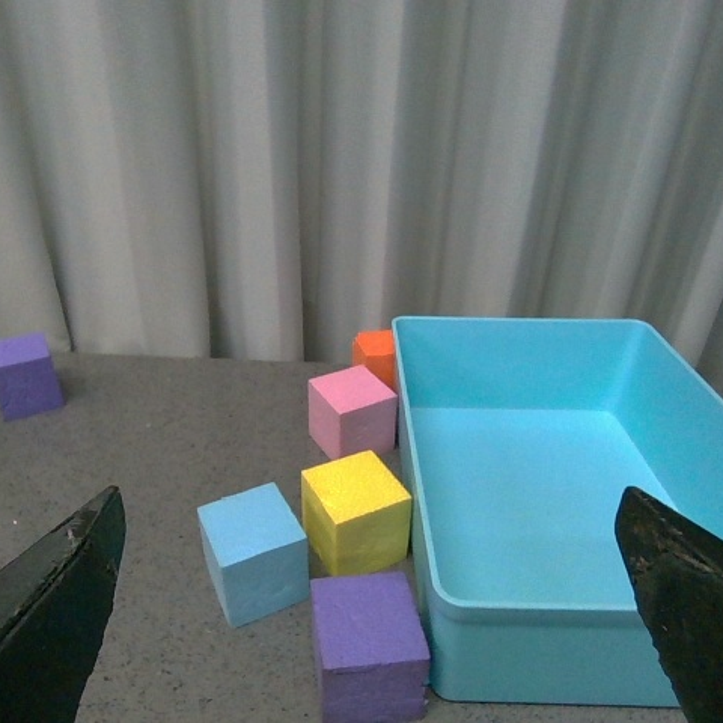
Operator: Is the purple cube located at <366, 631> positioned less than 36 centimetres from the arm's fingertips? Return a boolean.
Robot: true
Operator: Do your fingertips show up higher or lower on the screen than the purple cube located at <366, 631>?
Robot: higher
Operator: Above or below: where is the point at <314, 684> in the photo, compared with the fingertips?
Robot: below
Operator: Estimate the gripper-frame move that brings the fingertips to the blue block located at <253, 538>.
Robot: 4.5 centimetres to the left, 22.0 centimetres down, 20.6 centimetres forward
